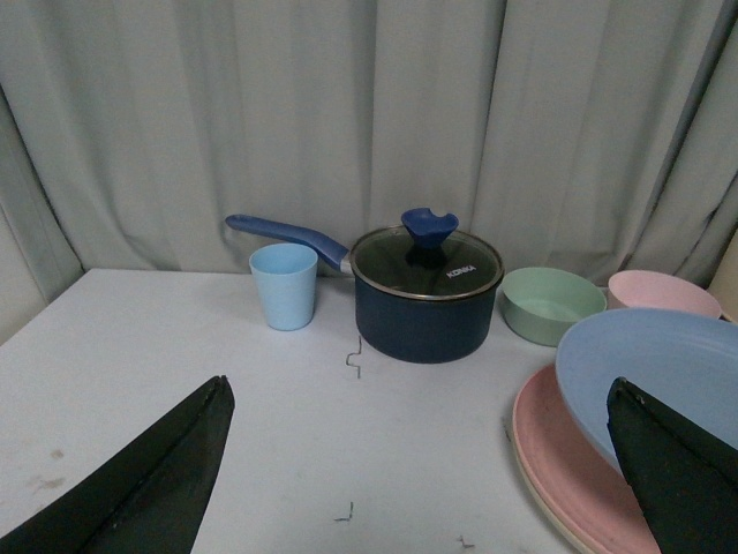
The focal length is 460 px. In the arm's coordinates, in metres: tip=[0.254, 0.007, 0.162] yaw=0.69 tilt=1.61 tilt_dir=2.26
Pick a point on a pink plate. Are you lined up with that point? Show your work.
Pink plate: at (551, 450)
Spot straight below the gripper: below the image
Offset right in the image ≈ 0.154 m
Offset up in the image ≈ 0.196 m
Image right, in the arm's axes = (cos(yaw), sin(yaw)) = (cos(0.69), sin(0.69)) = (0.771, 0.637)
Image up, in the arm's axes = (-sin(yaw), cos(yaw)) = (-0.637, 0.771)
Move = offset right * image right + offset up * image up = 0.154 * (0.771, 0.637) + 0.196 * (-0.637, 0.771) = (-0.006, 0.249) m
New position = tip + move = (0.254, 0.007) + (-0.006, 0.249) = (0.248, 0.256) m
Length of the move = sqrt((-0.006)^2 + 0.249^2) = 0.249 m
Lined up (within 0.02 m)? 0.249 >= 0.02, so no
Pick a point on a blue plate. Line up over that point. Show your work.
Blue plate: at (663, 365)
Spot straight below the gripper: below the image
Offset right in the image ≈ 0.268 m
Offset up in the image ≈ 0.254 m
Image right, in the arm's axes = (cos(yaw), sin(yaw)) = (cos(0.69), sin(0.69)) = (0.771, 0.637)
Image up, in the arm's axes = (-sin(yaw), cos(yaw)) = (-0.637, 0.771)
Move = offset right * image right + offset up * image up = 0.268 * (0.771, 0.637) + 0.254 * (-0.637, 0.771) = (0.045, 0.367) m
New position = tip + move = (0.254, 0.007) + (0.045, 0.367) = (0.299, 0.374) m
Length of the move = sqrt(0.045^2 + 0.367^2) = 0.370 m
Lined up before moving (within 0.02 m)? 0.370 >= 0.02, so no
